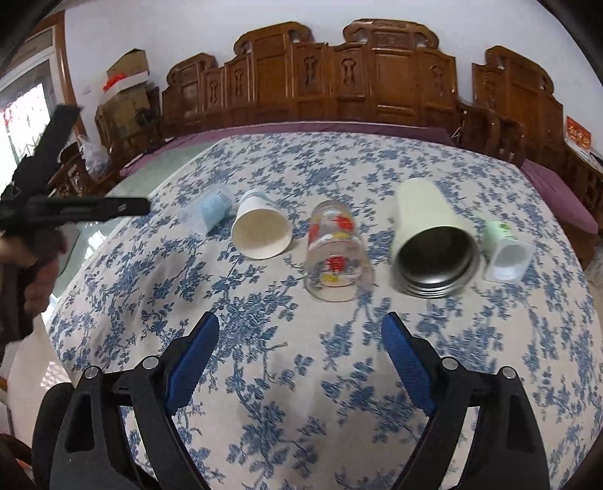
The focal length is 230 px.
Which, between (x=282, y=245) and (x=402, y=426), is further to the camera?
(x=282, y=245)

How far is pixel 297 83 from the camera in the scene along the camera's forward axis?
1.077 metres

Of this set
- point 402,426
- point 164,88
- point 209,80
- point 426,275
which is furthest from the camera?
point 164,88

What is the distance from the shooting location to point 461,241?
19.6 centimetres

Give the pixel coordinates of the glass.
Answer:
[337, 253]

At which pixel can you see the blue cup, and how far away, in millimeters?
[211,211], 320 millimeters

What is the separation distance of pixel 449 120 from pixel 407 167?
2.922 ft

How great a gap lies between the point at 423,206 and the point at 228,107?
156.9 centimetres

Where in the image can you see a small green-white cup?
[505, 253]

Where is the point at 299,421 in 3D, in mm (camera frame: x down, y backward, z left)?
(137, -154, 0)

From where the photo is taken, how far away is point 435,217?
0.572 feet

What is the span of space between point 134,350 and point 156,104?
2170mm

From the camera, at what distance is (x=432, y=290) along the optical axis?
8.52 inches

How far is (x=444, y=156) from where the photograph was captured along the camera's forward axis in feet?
1.514

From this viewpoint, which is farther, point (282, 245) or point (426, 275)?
point (282, 245)

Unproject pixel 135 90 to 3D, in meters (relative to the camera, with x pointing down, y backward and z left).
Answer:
(-1.356, -1.183, 1.359)

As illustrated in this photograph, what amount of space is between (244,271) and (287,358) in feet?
0.408

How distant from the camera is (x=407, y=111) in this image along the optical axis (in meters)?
0.955

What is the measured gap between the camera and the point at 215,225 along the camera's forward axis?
35.3 centimetres

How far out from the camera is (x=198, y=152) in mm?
681
